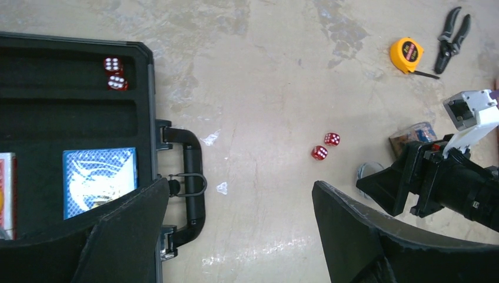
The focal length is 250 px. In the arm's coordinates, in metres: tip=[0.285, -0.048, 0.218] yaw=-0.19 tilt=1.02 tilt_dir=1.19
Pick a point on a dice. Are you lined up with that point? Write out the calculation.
Dice: pixel (319, 151)
Where the gripper would land if lowered vertically: (202, 182)
Offset right in the picture ≈ 0.177 m
Offset up in the picture ≈ 0.047 m
Picture right, in the arm's axes = (cos(yaw), sin(yaw)) = (cos(-0.19), sin(-0.19)) = (0.982, -0.189)
Picture up, in the arm's axes = (-sin(yaw), cos(yaw)) = (0.189, 0.982)
Move = offset right × picture right + offset up × picture up = 0.177 × (0.982, -0.189) + 0.047 × (0.189, 0.982) = (0.183, 0.013) m
New position = tip + move = (0.285, -0.048) + (0.183, 0.013) = (0.468, -0.035) m
Distance to move = √(0.183² + 0.013²) = 0.183 m
Lined up (within 0.02 m)? 0.183 ≥ 0.02, so no
